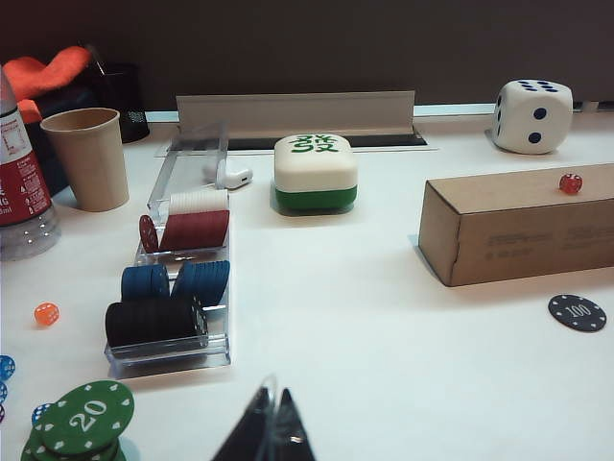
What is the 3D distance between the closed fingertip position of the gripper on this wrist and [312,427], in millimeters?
172

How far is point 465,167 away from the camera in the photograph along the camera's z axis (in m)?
0.562

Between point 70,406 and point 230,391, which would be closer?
point 70,406

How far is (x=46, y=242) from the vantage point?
40.5 cm

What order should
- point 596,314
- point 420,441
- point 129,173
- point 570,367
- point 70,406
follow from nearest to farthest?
point 70,406, point 420,441, point 570,367, point 596,314, point 129,173

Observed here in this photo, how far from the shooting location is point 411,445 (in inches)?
9.45

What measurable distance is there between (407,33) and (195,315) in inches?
22.33

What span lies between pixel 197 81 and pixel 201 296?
488mm

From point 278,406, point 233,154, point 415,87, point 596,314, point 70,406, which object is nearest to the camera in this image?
point 70,406

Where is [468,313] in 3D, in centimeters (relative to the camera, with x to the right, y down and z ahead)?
(11.5, 6.1, 32.8)

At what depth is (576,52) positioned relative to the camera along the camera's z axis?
2.281ft

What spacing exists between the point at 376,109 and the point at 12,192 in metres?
0.505

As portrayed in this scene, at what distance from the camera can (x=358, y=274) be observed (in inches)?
14.59

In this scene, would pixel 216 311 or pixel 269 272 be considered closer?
pixel 216 311

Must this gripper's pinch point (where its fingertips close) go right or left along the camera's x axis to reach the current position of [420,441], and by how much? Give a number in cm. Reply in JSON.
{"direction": "right", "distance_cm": 6.7}

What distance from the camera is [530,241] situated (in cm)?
34.5

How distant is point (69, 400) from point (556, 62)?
791 millimetres

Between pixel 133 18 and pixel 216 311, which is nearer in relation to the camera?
pixel 216 311

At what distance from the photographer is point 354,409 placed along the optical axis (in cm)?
25.9

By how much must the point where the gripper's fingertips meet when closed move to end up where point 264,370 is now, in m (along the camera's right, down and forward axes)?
(-0.024, 0.053, 0.191)

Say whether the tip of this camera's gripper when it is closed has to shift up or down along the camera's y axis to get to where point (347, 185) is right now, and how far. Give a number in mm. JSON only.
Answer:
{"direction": "up", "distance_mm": 85}

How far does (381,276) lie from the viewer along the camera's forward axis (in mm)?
369

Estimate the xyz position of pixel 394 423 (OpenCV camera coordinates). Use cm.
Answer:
(4.6, 11.0, 25.2)

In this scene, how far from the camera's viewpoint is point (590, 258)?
36.7 cm

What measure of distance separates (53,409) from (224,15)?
0.595 metres

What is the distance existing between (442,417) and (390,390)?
3.3cm

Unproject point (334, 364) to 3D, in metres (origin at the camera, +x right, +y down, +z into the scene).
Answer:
(0.013, 0.088, 0.288)
